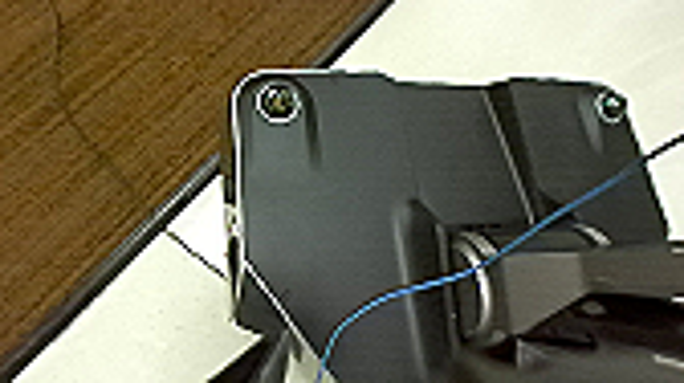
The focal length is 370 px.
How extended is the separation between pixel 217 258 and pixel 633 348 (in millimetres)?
591

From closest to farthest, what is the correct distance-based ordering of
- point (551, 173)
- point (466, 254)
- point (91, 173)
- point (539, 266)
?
point (539, 266) → point (466, 254) → point (551, 173) → point (91, 173)

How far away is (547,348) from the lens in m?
0.33

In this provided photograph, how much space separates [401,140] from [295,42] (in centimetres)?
47.9

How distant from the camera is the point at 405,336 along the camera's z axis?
397 millimetres

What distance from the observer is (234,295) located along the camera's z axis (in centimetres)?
41.5

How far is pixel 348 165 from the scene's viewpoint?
45.1 cm

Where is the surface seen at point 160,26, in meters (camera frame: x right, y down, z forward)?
(-0.364, -0.333, 0.743)

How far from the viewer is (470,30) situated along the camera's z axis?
0.94m

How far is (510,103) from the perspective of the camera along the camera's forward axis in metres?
0.56

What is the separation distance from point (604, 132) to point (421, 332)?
1.508 ft

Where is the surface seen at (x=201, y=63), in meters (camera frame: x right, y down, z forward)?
(-0.287, -0.263, 0.755)

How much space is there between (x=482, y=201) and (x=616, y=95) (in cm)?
30.8

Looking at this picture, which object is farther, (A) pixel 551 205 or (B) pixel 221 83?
(B) pixel 221 83

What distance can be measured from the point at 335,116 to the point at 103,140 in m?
0.48

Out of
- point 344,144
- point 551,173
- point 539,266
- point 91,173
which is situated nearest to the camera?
point 539,266

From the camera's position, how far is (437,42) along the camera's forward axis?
0.93m

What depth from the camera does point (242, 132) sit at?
435 mm

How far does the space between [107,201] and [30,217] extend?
118 mm

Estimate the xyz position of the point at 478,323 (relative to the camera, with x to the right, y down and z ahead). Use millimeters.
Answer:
(135, 131, 365)

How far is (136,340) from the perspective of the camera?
2.050ft

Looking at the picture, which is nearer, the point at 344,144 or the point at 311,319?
the point at 311,319
